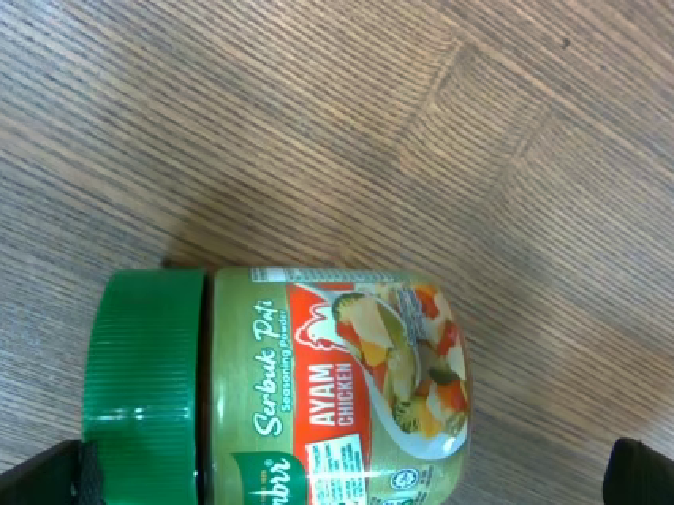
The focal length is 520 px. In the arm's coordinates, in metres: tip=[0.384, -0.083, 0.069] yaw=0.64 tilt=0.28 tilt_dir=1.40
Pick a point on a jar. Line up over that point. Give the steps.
Jar: at (277, 394)
Spot straight below the gripper: (327, 415)
Gap right in the image ≈ -0.011 m
Gap up in the image ≈ 0.006 m
Image right, in the arm's axes = (cos(yaw), sin(yaw)) = (cos(0.64), sin(0.64)) = (0.802, 0.597)
Image up, in the arm's axes = (-sin(yaw), cos(yaw)) = (-0.597, 0.802)
Move = gap right · image right + gap up · image up = -0.011 · (0.802, 0.597) + 0.006 · (-0.597, 0.802) = (-0.012, -0.002) m
Goal = tip + move = (0.384, -0.083) + (-0.012, -0.002) = (0.372, -0.085) m
Distance to move = √((-0.012)² + (-0.002)²) = 0.012 m
Lined up to begin with (within 0.02 m)? 0.012 < 0.02, so yes
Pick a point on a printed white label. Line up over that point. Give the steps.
Printed white label: at (337, 453)
Spot straight below the gripper: (327, 415)
Gap right in the image ≈ 0.002 m
Gap up in the image ≈ -0.009 m
Image right, in the arm's axes = (cos(yaw), sin(yaw)) = (cos(0.64), sin(0.64)) = (0.802, 0.597)
Image up, in the arm's axes = (-sin(yaw), cos(yaw)) = (-0.597, 0.802)
Move = gap right · image right + gap up · image up = 0.002 · (0.802, 0.597) + (-0.009) · (-0.597, 0.802) = (0.007, -0.006) m
Goal = tip + move = (0.384, -0.083) + (0.007, -0.006) = (0.391, -0.089) m
Distance to move = √(0.007² + (-0.006)²) = 0.009 m
Lined up to begin with (within 0.02 m)? 0.009 < 0.02, so yes
